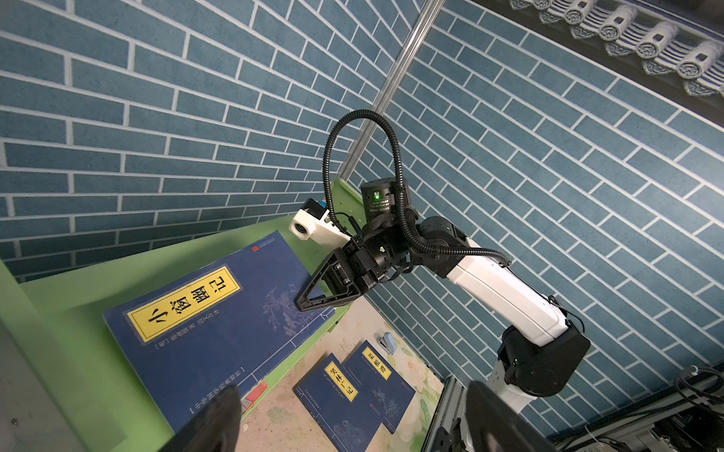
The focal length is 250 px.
remaining stroke from fingertips to the yellow label located at (177, 306) (inches) = 5.4
the yellow label located at (177, 306) left/right of gripper = left
